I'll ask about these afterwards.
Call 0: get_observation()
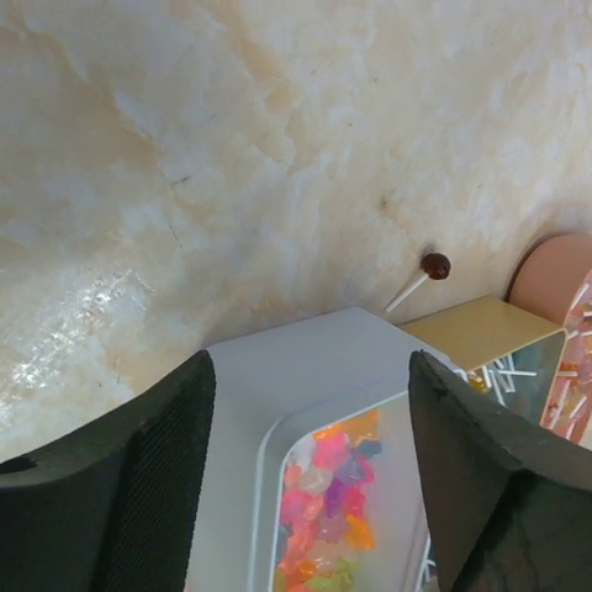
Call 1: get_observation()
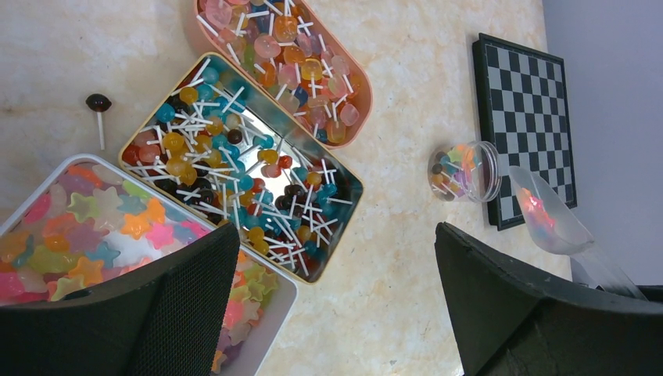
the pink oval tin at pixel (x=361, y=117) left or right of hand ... Right.
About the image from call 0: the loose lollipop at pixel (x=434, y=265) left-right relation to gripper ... Right.
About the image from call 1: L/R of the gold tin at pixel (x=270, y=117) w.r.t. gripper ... Left.
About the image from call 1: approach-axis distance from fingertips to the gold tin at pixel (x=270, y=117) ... 7 inches.
